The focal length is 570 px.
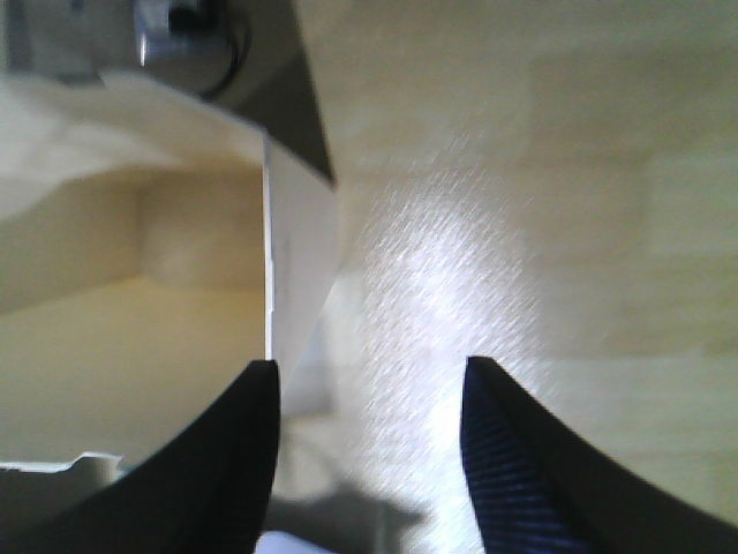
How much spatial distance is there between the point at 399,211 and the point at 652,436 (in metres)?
0.421

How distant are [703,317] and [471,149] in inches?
14.00

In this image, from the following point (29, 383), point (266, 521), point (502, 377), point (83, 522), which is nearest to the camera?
point (83, 522)

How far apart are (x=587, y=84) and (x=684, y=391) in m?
0.396

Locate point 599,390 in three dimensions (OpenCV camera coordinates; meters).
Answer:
(0.283, 0.164, 0.719)

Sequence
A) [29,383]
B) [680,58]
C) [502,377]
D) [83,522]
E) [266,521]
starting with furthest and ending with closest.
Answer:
1. [266,521]
2. [680,58]
3. [29,383]
4. [502,377]
5. [83,522]

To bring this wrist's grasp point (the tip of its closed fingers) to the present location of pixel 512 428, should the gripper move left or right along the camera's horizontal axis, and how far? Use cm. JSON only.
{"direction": "right", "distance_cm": 2.2}

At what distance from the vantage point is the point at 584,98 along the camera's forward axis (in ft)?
2.322

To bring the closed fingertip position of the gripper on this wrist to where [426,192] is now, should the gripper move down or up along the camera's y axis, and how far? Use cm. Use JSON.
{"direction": "up", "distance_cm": 11.3}

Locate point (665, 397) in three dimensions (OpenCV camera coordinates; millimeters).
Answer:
(361, 170, 709)

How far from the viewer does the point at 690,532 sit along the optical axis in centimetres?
6.3

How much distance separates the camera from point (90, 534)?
0.195 feet

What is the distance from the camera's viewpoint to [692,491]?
0.781 meters

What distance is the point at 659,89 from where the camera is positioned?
69.8cm

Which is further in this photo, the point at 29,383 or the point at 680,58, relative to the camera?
the point at 680,58

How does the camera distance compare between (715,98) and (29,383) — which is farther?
(715,98)

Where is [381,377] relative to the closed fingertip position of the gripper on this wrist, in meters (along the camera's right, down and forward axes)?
(0.012, 0.122, 0.611)

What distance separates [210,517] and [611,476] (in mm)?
52

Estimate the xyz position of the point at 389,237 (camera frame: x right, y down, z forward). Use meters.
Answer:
(0.023, -0.027, 0.720)

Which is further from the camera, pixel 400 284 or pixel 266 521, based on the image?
pixel 266 521

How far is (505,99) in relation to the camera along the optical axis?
0.717 m

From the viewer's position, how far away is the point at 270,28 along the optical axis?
0.717m

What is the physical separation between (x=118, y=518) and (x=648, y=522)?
59 mm

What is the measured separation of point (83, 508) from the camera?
2.70 inches

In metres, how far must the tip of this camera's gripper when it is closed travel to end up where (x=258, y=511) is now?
0.031

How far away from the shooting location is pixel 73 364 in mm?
458

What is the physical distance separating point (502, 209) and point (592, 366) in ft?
0.739
